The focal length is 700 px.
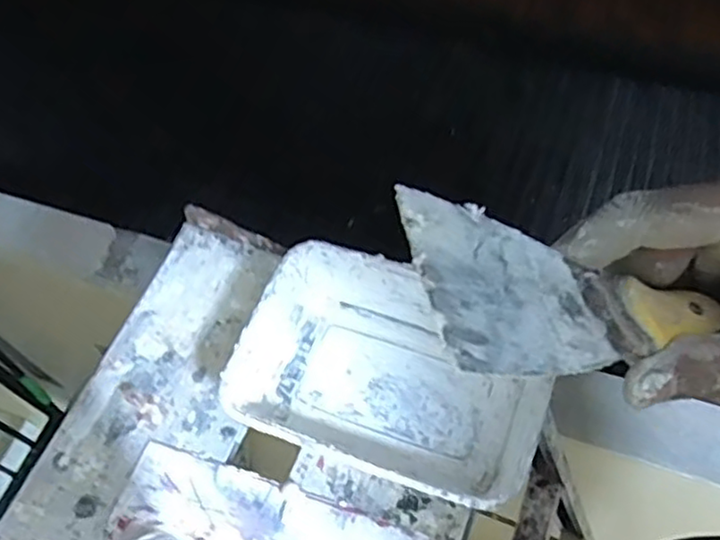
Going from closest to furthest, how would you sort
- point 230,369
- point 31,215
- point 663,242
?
1. point 663,242
2. point 230,369
3. point 31,215

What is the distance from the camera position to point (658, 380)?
225 millimetres

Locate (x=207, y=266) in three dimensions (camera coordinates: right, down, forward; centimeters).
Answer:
(-10.4, -0.2, 48.0)

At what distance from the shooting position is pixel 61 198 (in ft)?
5.40

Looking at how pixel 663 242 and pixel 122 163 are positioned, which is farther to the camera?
pixel 122 163

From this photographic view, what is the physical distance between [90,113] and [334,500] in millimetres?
1454

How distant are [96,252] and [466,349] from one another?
1.41 metres

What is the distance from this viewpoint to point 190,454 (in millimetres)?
415

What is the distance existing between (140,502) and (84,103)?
1422mm

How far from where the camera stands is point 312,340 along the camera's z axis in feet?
1.46

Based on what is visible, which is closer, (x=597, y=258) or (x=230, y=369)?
(x=597, y=258)

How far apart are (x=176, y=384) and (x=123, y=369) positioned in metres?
0.04

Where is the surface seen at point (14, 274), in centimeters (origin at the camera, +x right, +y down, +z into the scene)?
(-74.5, 0.9, 154.8)

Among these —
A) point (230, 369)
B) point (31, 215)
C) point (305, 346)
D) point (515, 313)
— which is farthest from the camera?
point (31, 215)

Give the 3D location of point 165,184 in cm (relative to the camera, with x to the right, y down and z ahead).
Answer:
(-44.0, -19.4, 161.2)

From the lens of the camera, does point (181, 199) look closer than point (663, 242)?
No

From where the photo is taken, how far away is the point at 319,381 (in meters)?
0.43

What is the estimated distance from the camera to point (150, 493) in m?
0.40

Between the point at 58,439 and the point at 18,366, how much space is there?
198.2 cm

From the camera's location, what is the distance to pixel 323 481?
401mm

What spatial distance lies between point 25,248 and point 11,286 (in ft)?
0.56

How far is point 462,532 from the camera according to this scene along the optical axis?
38.1 cm

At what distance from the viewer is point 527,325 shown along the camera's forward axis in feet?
0.66
